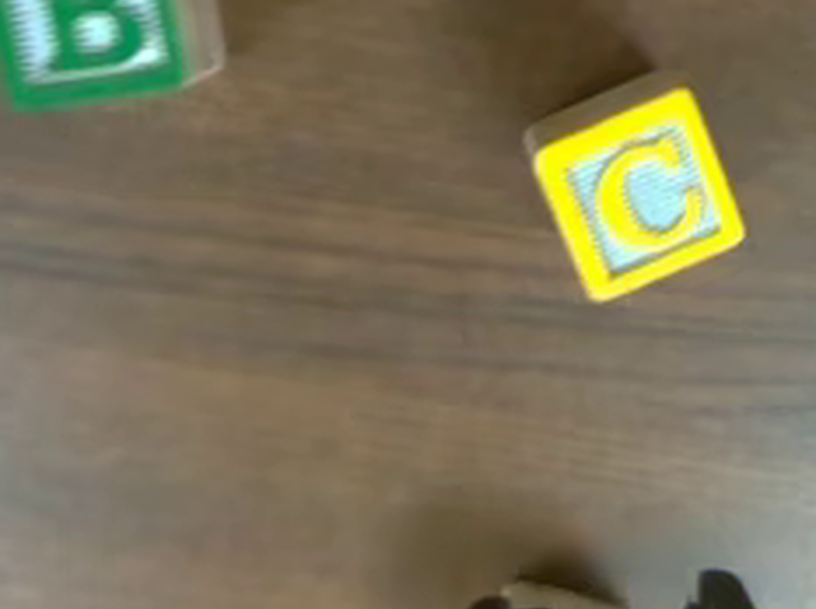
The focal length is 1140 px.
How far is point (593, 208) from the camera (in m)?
0.200
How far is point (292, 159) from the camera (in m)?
0.223
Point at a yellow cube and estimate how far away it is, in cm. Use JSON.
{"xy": [625, 159], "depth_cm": 19.8}
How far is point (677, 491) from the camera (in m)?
0.248
